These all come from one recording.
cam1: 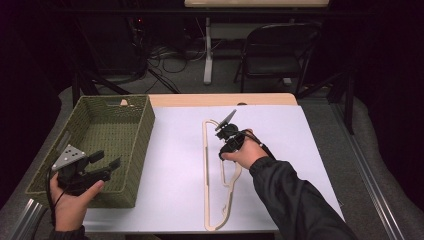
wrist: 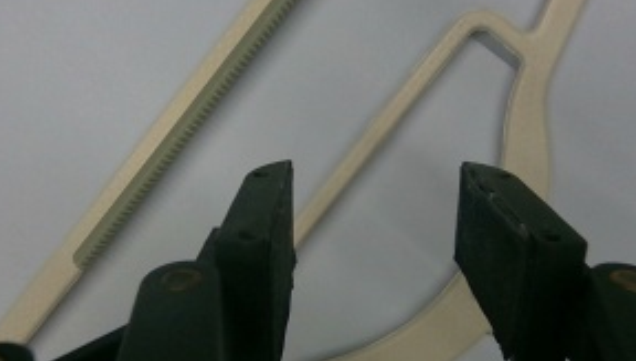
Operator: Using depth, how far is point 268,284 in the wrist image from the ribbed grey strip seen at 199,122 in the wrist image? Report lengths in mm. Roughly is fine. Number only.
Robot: 105
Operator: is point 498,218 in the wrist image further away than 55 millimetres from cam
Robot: Yes
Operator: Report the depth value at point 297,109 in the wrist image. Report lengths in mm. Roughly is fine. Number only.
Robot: 164
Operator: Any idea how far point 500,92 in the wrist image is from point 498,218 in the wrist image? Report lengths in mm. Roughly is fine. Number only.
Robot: 89
